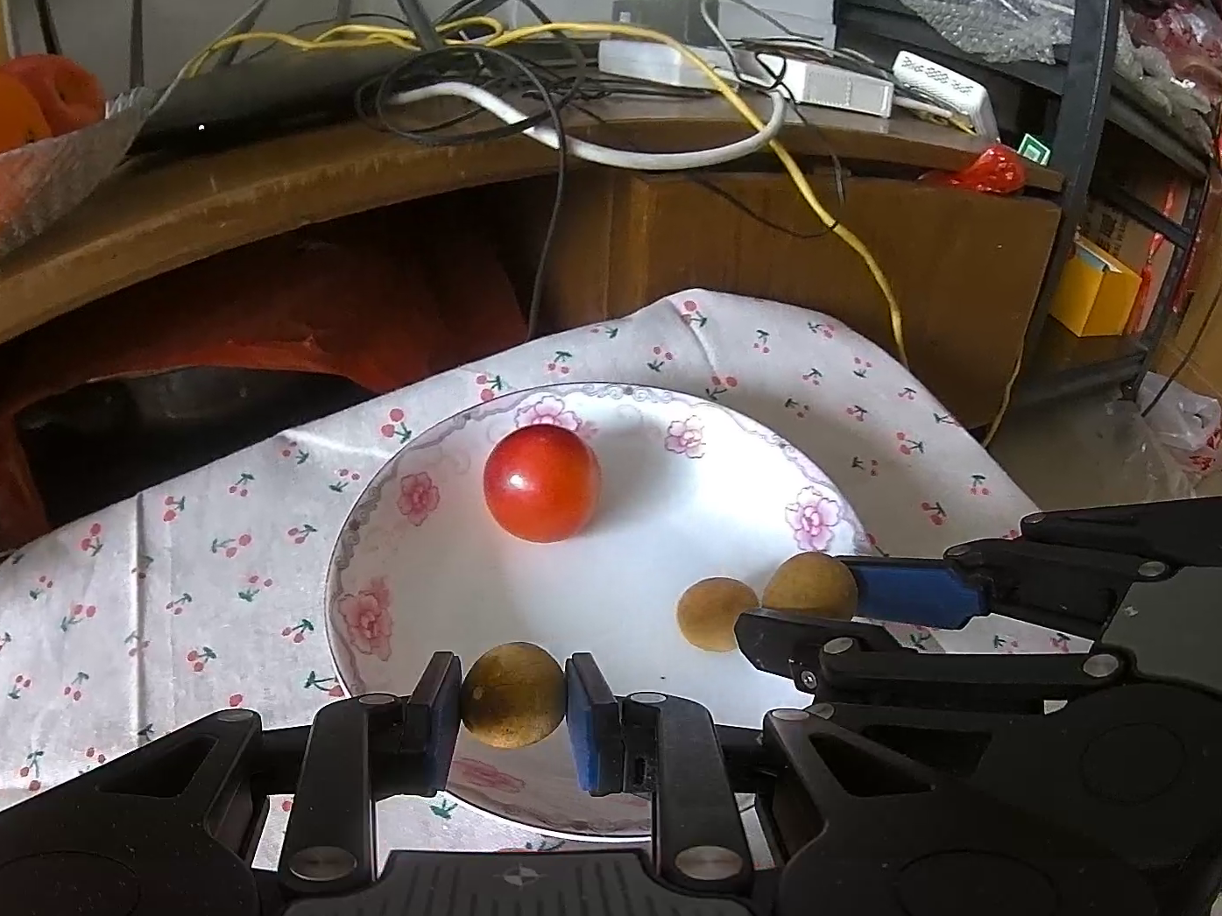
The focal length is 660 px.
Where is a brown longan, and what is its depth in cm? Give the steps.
Location: (513, 708)
Endpoints: (513, 643), (513, 749)
Span in pixels = 749 − 643 = 106 px
Real span ≈ 2.4 cm
Depth = focal length × real span / span in pixels = 660 × 2.4 / 106 = 14.9 cm
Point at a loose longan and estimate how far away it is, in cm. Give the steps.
Location: (715, 616)
Endpoints: (694, 647), (731, 578)
Span in pixels = √((731 − 694)² + (647 − 578)²) = 78 px
Real span ≈ 2.5 cm
Depth = focal length × real span / span in pixels = 660 × 2.5 / 78 = 21.2 cm
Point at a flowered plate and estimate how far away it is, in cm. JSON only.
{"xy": [391, 559], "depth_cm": 22.9}
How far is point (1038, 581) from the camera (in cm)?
12.3
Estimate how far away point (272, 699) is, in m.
0.213
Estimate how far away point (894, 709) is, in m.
0.102
